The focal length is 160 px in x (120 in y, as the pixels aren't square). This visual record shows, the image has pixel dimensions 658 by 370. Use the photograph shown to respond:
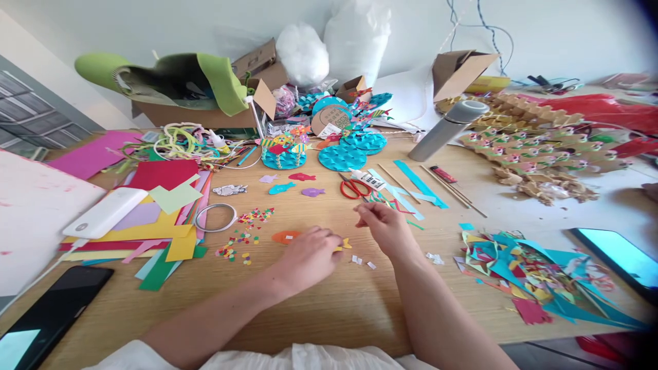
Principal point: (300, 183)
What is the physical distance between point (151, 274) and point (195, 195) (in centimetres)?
21.6

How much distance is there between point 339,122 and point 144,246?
0.70 meters

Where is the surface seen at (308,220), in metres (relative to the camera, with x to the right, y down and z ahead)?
(0.019, 0.111, 0.368)

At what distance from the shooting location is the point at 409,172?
47.9 centimetres

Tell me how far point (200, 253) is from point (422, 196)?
540 millimetres

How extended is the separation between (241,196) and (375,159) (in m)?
0.44

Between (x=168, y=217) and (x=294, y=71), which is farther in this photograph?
(x=294, y=71)

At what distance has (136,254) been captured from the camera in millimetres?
318

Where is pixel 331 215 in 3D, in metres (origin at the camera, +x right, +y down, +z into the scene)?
(0.072, 0.098, 0.377)

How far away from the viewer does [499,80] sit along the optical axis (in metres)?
0.82

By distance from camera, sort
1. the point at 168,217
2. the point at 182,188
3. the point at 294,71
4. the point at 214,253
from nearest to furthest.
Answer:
the point at 214,253 < the point at 168,217 < the point at 182,188 < the point at 294,71

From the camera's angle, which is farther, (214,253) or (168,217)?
(168,217)

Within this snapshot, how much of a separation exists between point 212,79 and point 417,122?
725mm

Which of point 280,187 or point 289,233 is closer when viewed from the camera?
point 289,233

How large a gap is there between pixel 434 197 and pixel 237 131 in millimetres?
671

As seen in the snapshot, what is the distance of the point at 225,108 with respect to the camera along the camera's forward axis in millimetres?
361

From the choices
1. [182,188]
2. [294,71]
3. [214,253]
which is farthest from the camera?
[294,71]

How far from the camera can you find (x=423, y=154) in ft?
1.65

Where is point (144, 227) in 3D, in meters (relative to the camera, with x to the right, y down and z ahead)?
(-0.338, 0.123, 0.348)

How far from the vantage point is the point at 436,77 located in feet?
2.37

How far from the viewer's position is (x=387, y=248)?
23.4cm

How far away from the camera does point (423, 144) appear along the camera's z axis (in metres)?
0.47

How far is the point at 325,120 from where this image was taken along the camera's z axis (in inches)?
22.72
